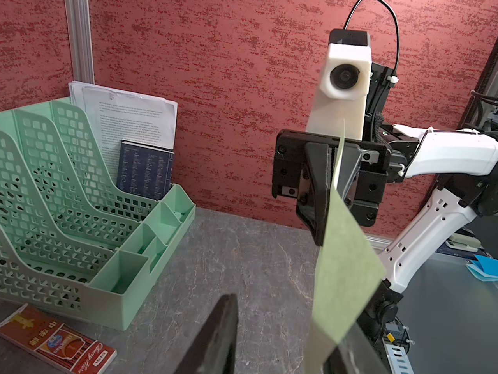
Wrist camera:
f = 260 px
If a background remover erased everything farther away than the nearer of the red packet at column 80, row 355 and the dark blue booklet, would the red packet at column 80, row 355 survive?
Yes.
Would panning the wrist camera slightly left bring the dark blue booklet nearer the image centre?
Yes.
Would it be a mistake to say the dark blue booklet is farther from the camera than the red packet at column 80, row 355?
No.
Imagine wiping the image blank with a sideways stroke beginning at the left border. Does the dark blue booklet vanish ahead of the centre point?
Yes.
